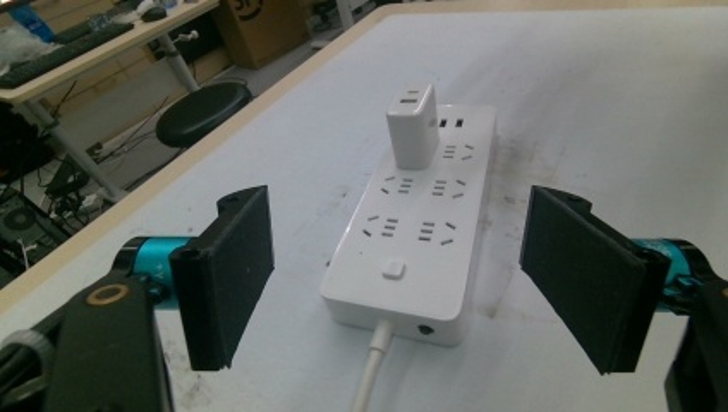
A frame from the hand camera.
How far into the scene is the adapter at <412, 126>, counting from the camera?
264 mm

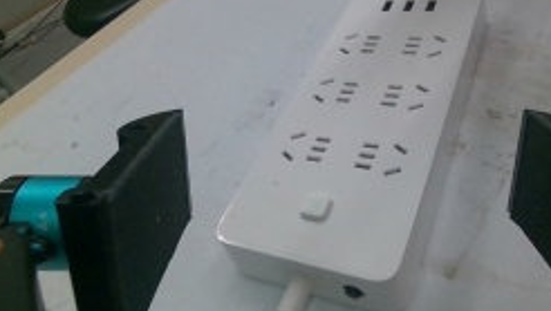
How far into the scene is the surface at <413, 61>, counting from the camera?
262 mm

